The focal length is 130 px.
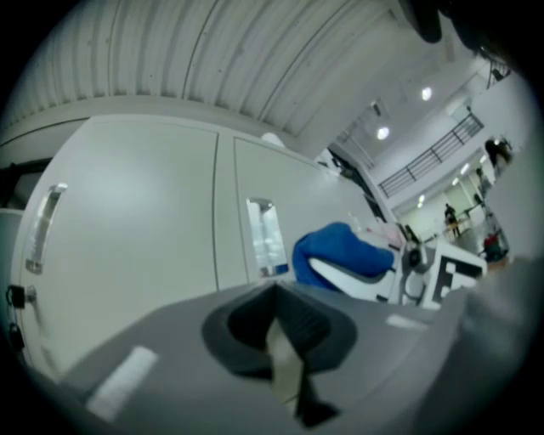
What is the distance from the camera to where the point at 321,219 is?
0.793 ft

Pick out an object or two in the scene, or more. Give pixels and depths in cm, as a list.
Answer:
- bunched blue cloth (340, 249): 11.9 cm

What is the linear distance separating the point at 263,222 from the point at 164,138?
0.672 ft

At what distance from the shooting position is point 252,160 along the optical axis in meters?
0.22

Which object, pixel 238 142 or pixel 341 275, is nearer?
pixel 341 275

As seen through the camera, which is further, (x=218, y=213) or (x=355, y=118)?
(x=355, y=118)

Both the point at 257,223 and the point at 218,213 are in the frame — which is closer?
the point at 218,213

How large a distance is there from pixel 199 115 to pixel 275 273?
49.53 inches

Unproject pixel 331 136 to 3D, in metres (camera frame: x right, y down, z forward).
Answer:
(0.615, -0.843, 1.134)

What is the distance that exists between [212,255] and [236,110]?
136.2 cm

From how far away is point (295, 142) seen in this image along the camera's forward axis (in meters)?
1.29

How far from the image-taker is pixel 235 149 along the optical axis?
0.21m

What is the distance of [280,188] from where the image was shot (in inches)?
8.69

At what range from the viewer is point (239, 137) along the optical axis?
23.3 centimetres

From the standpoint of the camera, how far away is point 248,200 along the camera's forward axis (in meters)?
0.17

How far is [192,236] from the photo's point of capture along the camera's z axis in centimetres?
11.7

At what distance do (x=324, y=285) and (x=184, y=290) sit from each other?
0.14 metres

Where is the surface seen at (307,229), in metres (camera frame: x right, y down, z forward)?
(0.057, 0.021, 0.206)
